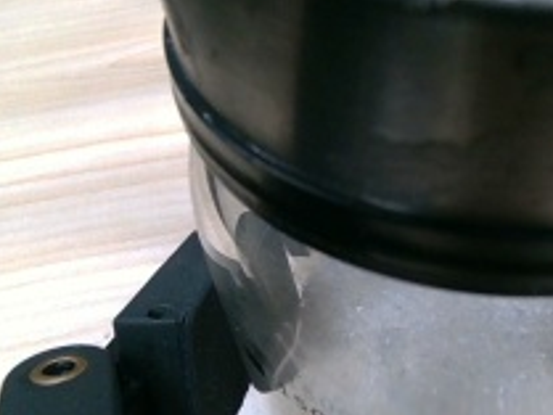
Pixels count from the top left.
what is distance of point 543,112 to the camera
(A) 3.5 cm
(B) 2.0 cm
A
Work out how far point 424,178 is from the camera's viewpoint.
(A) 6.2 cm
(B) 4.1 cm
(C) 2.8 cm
B
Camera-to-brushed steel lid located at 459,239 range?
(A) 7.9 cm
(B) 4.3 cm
B
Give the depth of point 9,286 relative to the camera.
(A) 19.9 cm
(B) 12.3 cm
A
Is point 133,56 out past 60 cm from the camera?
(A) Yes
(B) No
B
